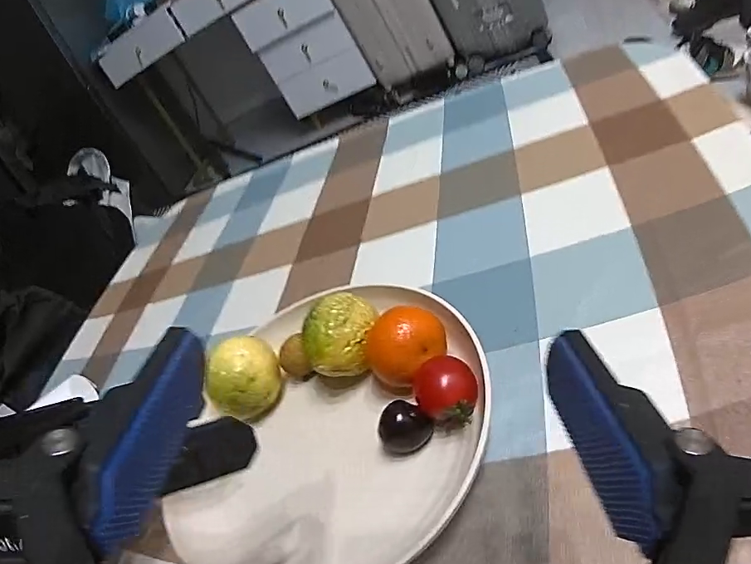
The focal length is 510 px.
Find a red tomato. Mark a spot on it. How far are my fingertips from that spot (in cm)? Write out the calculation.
Where the fingertips would meet: pixel (380, 347), depth ≈ 12.9 cm
Red tomato: pixel (446, 384), depth ≈ 22.2 cm
Forward = object depth − fingertip depth = 22.2 − 12.9 = 9.3 cm
Right of the fingertips ≈ 3.1 cm
Down from the fingertips ≈ 4.4 cm
Straight-line distance = √(forward² + right² + down²) = √(9.3² + 3.1² + 4.4²) = 10.7 cm
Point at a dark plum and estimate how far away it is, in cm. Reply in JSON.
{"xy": [405, 424], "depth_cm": 22.2}
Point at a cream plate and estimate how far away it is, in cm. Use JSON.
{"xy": [352, 528], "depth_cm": 20.9}
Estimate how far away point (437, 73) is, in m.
1.778
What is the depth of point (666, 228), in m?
0.263
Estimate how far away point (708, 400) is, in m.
0.176
